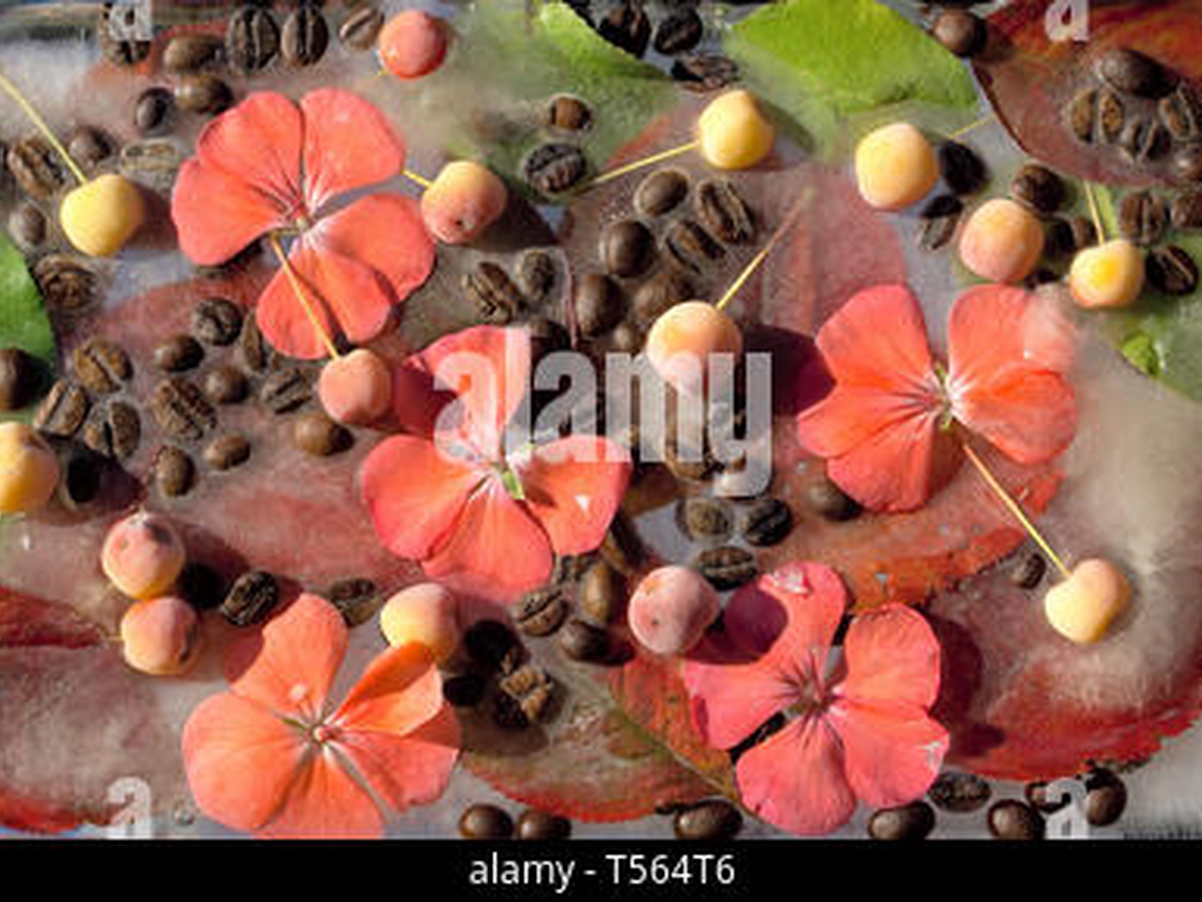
<question>Estimate the orange petal seen at (238,759)'s real width, not how big it looks in the image. In metres, please.</question>
<answer>0.021 metres</answer>
<question>The crab apple seen at (672,610) width? In metres, please.</question>
<answer>0.013 metres</answer>
<question>How far off is the apple stem seen at (23,104) from the red geranium flower seen at (819,700)? In metres, please.</question>
<answer>0.154 metres</answer>
<question>the red geranium flower seen at (819,700) how wide
In metres, please.</question>
<answer>0.040 metres</answer>
